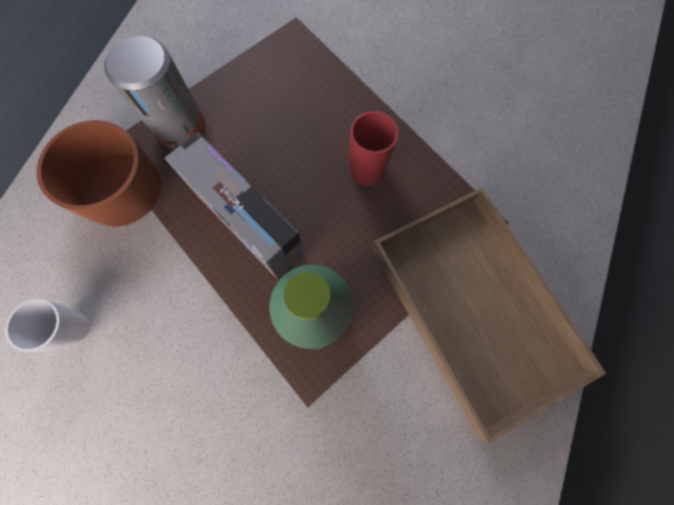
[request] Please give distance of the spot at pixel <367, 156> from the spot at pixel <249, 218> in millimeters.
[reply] 144
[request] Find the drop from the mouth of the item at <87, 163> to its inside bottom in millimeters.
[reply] 62
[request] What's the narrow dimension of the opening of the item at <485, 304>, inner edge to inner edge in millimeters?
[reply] 139
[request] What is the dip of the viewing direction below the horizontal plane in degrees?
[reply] 75
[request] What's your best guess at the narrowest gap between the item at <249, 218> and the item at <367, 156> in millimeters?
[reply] 113
